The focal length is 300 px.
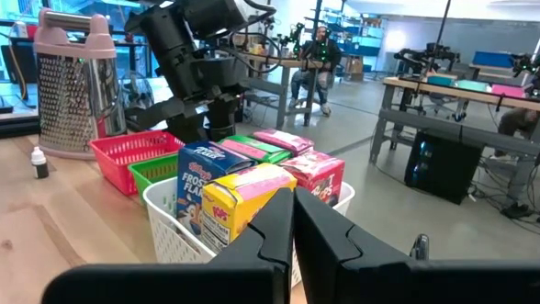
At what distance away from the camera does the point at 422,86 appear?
157.0 cm

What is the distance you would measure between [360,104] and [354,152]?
157.4cm

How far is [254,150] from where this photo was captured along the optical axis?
31.0 cm

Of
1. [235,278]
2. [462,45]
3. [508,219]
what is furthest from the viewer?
[462,45]

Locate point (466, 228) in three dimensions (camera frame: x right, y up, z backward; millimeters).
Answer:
(1139, -442, -1707)

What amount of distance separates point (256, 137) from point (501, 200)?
2.418 metres

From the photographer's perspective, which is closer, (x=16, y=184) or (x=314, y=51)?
(x=16, y=184)

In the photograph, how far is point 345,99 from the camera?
4191 millimetres

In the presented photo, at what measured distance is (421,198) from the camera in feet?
6.551

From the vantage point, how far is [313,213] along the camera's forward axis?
0.270 ft

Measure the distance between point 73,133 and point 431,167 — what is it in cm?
211.8

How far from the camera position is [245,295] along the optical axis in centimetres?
3.4

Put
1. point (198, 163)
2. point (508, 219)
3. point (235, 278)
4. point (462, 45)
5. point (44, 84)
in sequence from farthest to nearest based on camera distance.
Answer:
point (462, 45)
point (508, 219)
point (44, 84)
point (198, 163)
point (235, 278)

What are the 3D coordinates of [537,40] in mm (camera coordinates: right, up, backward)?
(3028, 1256, -3338)

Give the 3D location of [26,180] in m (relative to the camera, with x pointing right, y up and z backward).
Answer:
(-0.368, -0.043, -0.445)

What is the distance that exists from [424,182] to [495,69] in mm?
1837

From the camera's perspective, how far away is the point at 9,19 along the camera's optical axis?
3.299 metres

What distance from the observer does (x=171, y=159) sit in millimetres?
443

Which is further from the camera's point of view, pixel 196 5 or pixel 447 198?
pixel 447 198

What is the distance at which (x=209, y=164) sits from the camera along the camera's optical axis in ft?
0.882

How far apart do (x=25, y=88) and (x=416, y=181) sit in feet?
13.055

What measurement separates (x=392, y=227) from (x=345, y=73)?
2.839 m

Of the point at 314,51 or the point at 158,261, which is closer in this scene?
the point at 158,261
